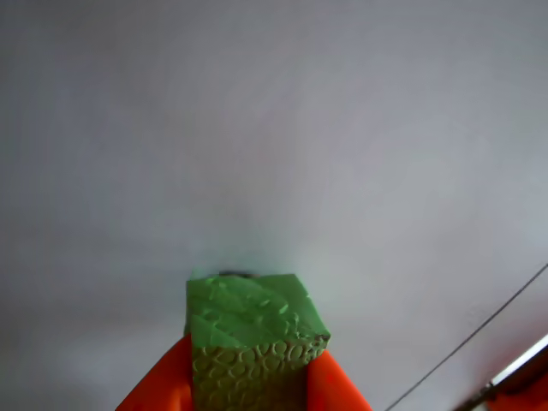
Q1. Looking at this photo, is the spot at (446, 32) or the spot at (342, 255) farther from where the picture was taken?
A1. The spot at (342, 255)

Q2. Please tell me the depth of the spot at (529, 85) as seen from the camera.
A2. Roughly 3.2 inches

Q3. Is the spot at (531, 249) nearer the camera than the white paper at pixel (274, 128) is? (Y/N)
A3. N

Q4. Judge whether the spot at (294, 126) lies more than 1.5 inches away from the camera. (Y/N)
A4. Y

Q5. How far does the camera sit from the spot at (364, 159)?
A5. Roughly 3.2 inches

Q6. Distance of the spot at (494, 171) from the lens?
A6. Roughly 3.6 inches

